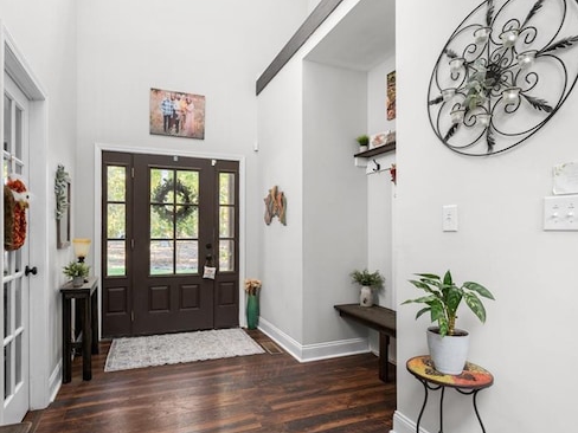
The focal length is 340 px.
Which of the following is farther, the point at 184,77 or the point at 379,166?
the point at 184,77

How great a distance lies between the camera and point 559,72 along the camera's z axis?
1.40 m

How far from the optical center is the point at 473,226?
1.68 m

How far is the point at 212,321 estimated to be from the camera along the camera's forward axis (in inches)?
160

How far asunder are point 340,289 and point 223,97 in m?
2.74

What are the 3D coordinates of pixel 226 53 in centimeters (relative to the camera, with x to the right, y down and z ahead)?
(-80, -206, 438)

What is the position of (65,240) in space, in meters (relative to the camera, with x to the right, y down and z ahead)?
(-1.97, 0.21, 2.86)

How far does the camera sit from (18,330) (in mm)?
1959

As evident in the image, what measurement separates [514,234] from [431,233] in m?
0.42

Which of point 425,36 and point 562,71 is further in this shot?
point 425,36

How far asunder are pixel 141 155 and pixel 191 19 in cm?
183

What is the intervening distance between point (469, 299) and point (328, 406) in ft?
4.61

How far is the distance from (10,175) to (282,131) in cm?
248

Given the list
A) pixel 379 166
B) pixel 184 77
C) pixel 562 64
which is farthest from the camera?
pixel 184 77

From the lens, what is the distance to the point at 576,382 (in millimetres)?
1318

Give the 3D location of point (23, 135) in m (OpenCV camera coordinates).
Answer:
(-1.73, -0.53, 2.12)

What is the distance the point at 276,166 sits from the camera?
3.84 meters

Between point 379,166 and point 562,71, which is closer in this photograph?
point 562,71

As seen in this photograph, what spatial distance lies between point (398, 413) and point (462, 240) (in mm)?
1126

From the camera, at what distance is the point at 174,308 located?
3916 millimetres

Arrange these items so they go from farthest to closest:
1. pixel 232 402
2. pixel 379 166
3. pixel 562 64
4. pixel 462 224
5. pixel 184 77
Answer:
pixel 184 77 > pixel 379 166 > pixel 232 402 > pixel 462 224 > pixel 562 64

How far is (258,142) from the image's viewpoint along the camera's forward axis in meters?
4.37

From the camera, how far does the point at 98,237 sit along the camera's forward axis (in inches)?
143
